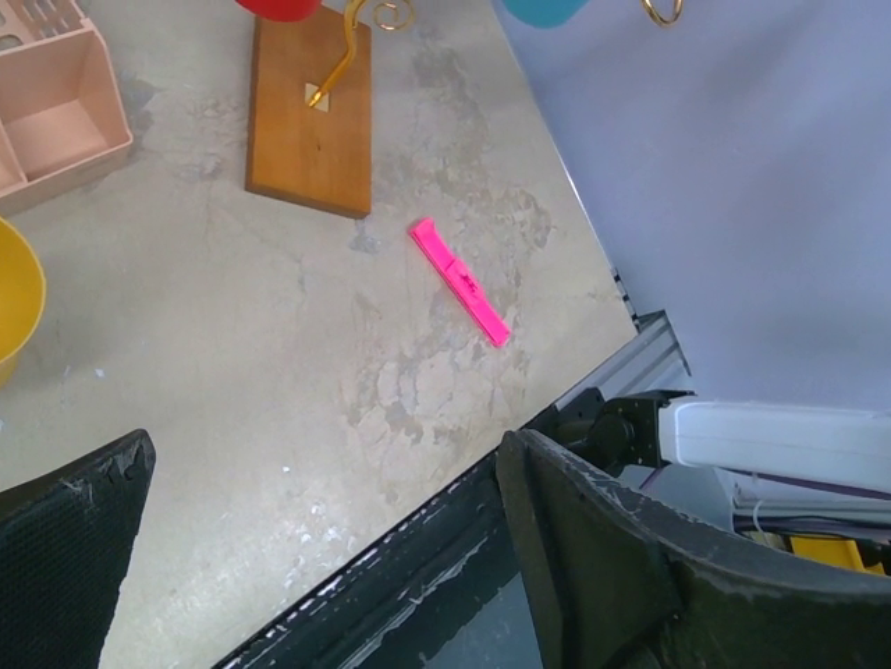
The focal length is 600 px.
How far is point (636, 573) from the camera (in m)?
0.088
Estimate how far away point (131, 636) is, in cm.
41.4
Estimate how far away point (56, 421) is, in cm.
41.7
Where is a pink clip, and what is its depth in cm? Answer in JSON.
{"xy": [457, 275], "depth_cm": 62.8}
